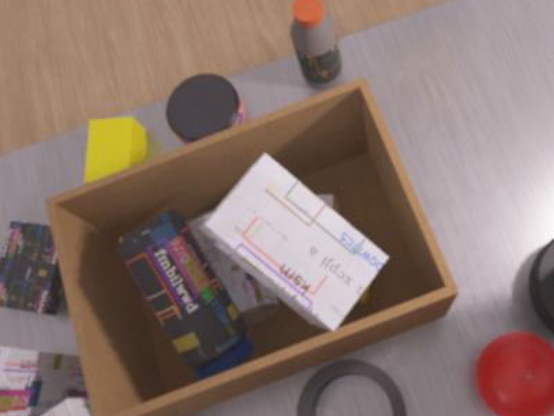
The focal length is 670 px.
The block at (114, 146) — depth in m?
0.74
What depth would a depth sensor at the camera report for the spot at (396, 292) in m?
0.69
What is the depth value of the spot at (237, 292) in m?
0.65
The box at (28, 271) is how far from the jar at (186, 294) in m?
0.25
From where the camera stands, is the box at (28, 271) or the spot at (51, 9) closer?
box at (28, 271)
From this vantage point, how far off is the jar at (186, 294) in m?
0.58
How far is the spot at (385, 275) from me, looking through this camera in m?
0.70
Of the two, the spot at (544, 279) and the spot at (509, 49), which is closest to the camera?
spot at (544, 279)
